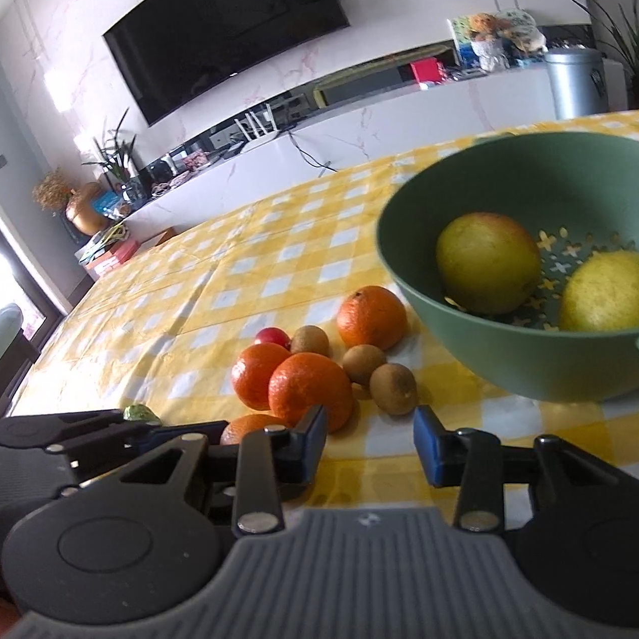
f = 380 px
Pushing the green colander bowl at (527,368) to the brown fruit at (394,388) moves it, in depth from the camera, farther
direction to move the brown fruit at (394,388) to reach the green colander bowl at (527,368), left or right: right
